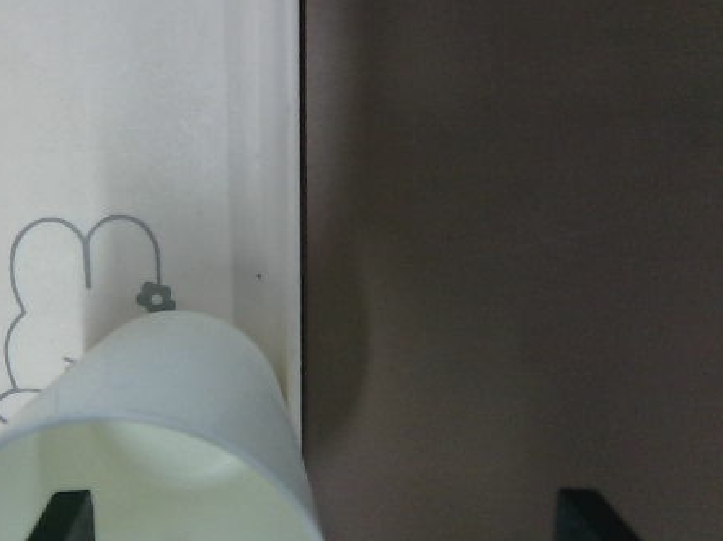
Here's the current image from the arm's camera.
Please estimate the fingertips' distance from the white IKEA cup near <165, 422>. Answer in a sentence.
Measured at the fingertips, my distance to the white IKEA cup near <165, 422> is 46 millimeters.
